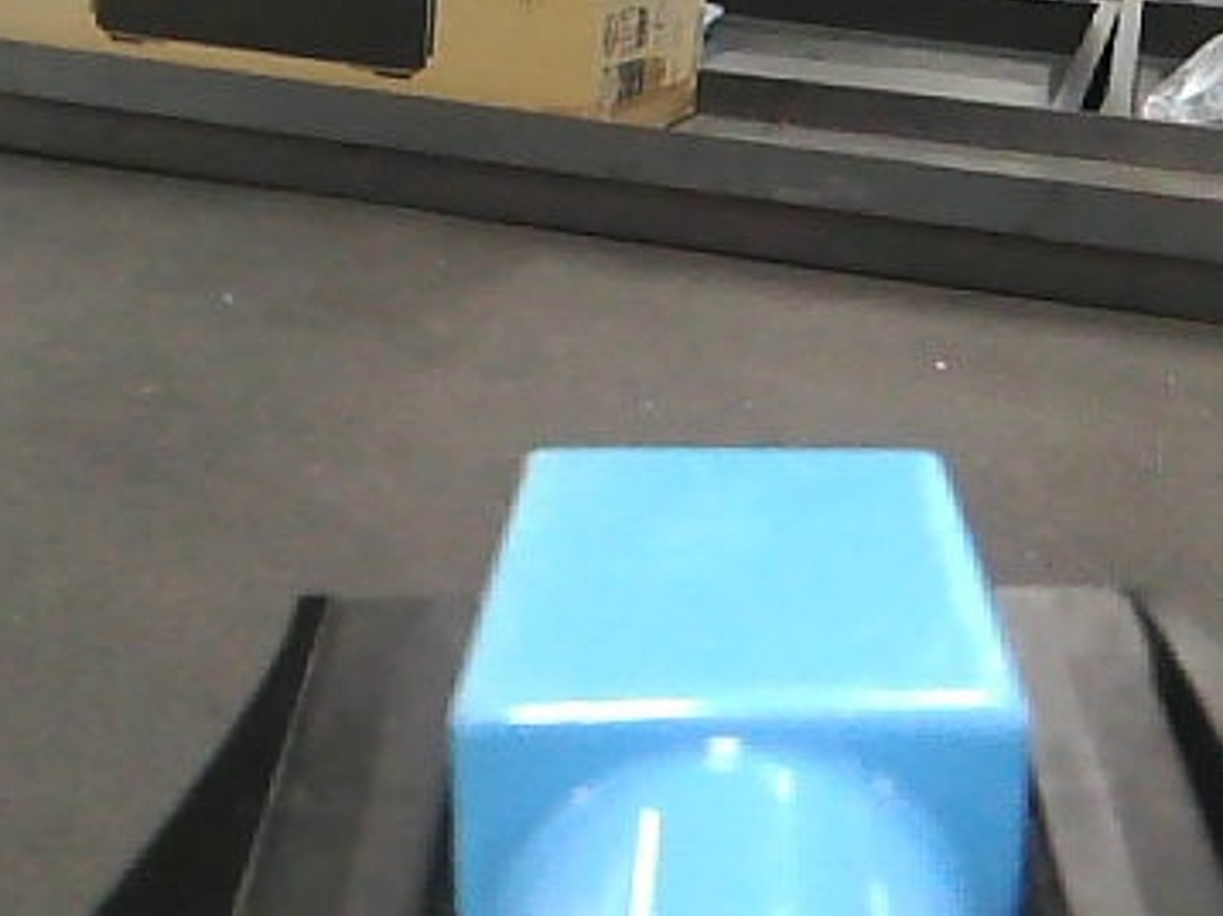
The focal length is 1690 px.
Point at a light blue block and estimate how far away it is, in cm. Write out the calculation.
Pixel: (743, 709)
Endpoints: (456, 792), (1026, 792)
Span in pixels = 1026 − 456 = 570 px
True span ≈ 2.9 cm
Distance from the camera = focal length × true span / span in pixels = 1690 × 2.9 / 570 = 8.6 cm
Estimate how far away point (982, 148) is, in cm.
120.7
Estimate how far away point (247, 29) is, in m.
1.09
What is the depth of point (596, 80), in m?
1.05
